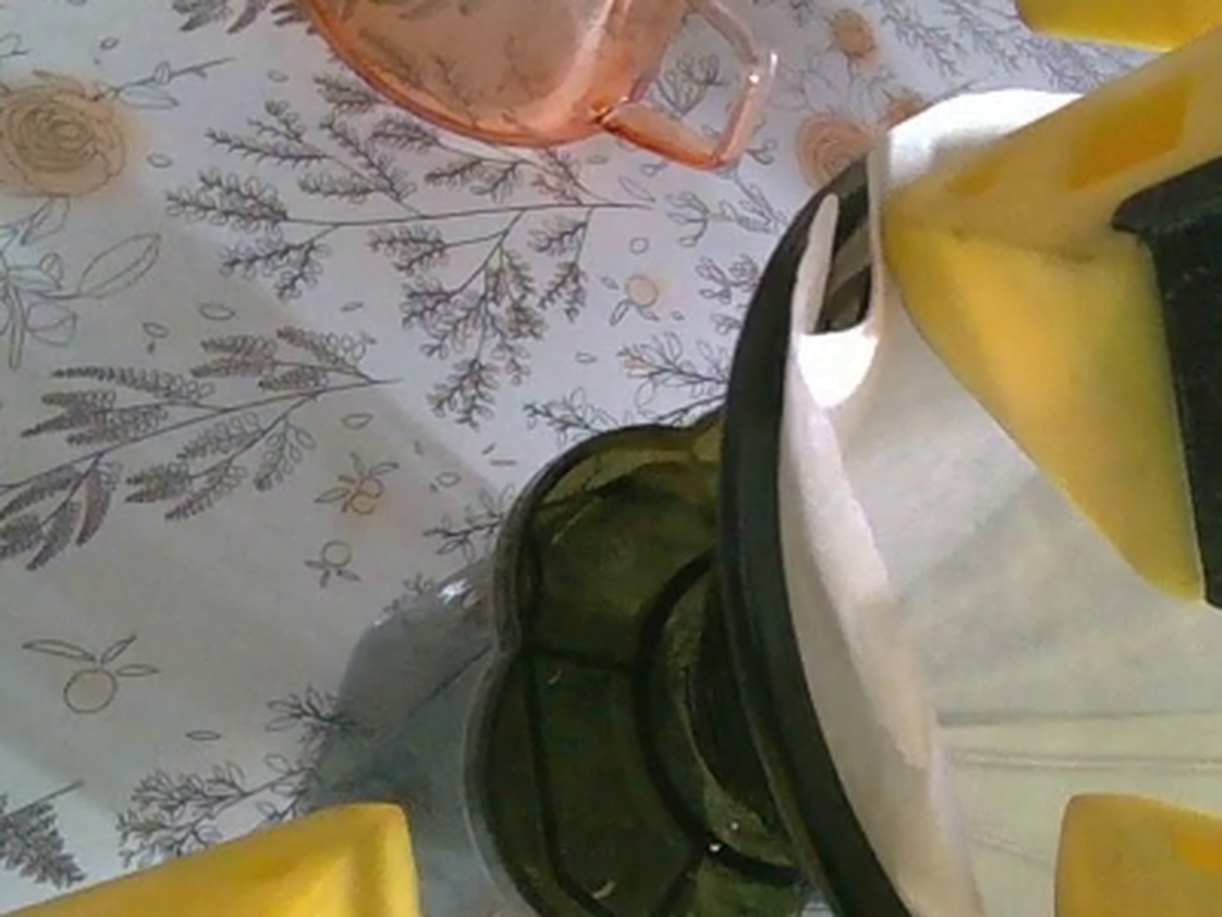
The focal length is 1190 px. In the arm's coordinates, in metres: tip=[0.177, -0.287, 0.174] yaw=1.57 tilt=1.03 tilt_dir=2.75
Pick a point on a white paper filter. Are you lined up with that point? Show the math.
White paper filter: at (1071, 604)
Spot straight below the gripper: (737, 853)
Offset right in the picture: about 0.066 m
Offset up in the picture: about 0.036 m
Picture right, in the arm's axes = (cos(yaw), sin(yaw)) = (cos(1.57), sin(1.57)) = (0.001, 1.000)
Picture up, in the arm's axes = (-sin(yaw), cos(yaw)) = (-1.000, 0.001)
Move = offset right * picture right + offset up * picture up = 0.066 * (0.001, 1.000) + 0.036 * (-1.000, 0.001) = (-0.036, 0.066) m
Goal = tip + move = (0.177, -0.287) + (-0.036, 0.066) = (0.141, -0.221) m
Distance to move = sqrt((-0.036)^2 + 0.066^2) = 0.075 m
Lined up (within 0.02 m)? 0.075 >= 0.02, so no
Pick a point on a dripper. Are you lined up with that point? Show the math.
Dripper: at (647, 754)
Spot straight below the gripper: (737, 853)
Offset right in the picture: about 0.022 m, ignoring height (the point only appears left of the landing spot because of the viewpoint)
Offset up in the picture: about 0.019 m
Picture right, in the arm's axes = (cos(yaw), sin(yaw)) = (cos(1.57), sin(1.57)) = (0.001, 1.000)
Picture up, in the arm's axes = (-sin(yaw), cos(yaw)) = (-1.000, 0.001)
Move = offset right * picture right + offset up * picture up = 0.022 * (0.001, 1.000) + 0.019 * (-1.000, 0.001) = (-0.019, 0.022) m
Goal = tip + move = (0.177, -0.287) + (-0.019, 0.022) = (0.158, -0.265) m
Distance to move = sqrt((-0.019)^2 + 0.022^2) = 0.029 m
Lined up (within 0.02 m)? 0.029 >= 0.02, so no
